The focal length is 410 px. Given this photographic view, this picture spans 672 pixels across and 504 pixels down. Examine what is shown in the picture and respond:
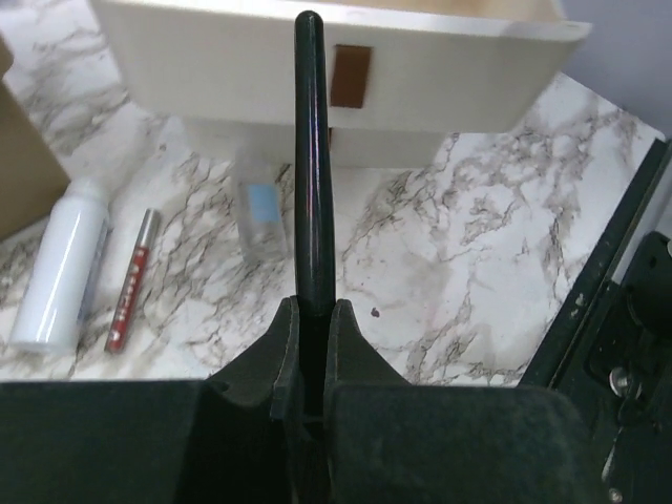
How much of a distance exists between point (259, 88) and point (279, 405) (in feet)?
0.711

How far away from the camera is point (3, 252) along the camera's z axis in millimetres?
359

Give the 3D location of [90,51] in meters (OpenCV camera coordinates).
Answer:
(-0.288, -0.237, 0.471)

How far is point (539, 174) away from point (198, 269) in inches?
15.44

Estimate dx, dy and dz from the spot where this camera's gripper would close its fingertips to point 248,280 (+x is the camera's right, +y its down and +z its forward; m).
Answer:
(-0.077, 0.003, 0.229)

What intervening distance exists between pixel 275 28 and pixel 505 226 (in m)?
0.328

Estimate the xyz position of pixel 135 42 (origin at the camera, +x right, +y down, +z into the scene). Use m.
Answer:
(-0.105, -0.111, 0.210)

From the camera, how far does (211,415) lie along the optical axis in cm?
4.0

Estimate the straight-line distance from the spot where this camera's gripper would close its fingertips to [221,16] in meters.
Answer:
0.153

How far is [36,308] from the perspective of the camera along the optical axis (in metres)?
0.303

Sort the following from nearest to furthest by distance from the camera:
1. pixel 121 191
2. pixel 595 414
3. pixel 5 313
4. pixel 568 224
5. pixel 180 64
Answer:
1. pixel 180 64
2. pixel 5 313
3. pixel 595 414
4. pixel 121 191
5. pixel 568 224

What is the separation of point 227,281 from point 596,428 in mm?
356

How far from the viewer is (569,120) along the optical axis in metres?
0.526

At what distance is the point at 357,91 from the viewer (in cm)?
23.4

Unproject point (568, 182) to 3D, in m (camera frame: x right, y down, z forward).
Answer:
(0.270, -0.088, 0.481)

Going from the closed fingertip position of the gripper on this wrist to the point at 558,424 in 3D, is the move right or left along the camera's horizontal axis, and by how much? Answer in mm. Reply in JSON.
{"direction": "right", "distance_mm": 24}

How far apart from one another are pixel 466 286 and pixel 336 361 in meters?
0.340

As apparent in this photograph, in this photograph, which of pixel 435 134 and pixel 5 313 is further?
pixel 435 134

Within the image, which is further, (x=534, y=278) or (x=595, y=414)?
(x=534, y=278)

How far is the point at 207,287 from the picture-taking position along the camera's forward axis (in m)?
0.371

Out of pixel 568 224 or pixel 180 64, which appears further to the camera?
pixel 568 224

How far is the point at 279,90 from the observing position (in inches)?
9.45

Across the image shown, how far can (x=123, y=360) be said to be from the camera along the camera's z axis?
0.335 metres

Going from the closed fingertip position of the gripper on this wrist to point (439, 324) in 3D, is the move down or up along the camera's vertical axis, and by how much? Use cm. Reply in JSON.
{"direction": "down", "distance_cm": 4.5}

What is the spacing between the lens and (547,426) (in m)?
0.032

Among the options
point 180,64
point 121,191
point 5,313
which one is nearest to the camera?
point 180,64

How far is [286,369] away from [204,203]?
0.352 m
